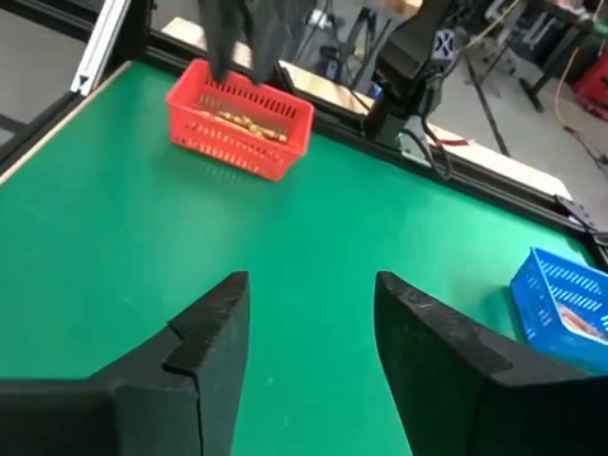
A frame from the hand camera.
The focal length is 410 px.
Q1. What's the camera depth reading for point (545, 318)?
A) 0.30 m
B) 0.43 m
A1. B) 0.43 m

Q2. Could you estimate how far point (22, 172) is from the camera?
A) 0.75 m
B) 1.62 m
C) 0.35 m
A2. C) 0.35 m

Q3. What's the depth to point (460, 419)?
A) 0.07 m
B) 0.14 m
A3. A) 0.07 m

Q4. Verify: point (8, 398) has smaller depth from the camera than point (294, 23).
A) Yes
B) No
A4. A) Yes

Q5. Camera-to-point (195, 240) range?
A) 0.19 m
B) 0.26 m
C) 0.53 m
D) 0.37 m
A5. D) 0.37 m

